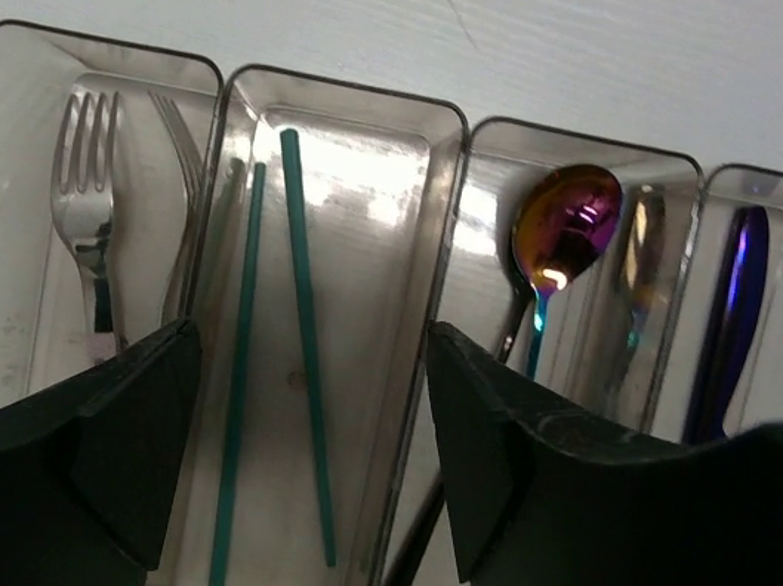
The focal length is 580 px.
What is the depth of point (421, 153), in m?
0.243
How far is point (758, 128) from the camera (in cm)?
24.1
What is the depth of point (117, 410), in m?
0.094
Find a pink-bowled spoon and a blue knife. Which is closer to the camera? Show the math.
Pink-bowled spoon: pixel (566, 227), depth ≈ 21.5 cm
Blue knife: pixel (734, 308), depth ≈ 24.5 cm
Comparison: 21.5 < 24.5
Answer: pink-bowled spoon
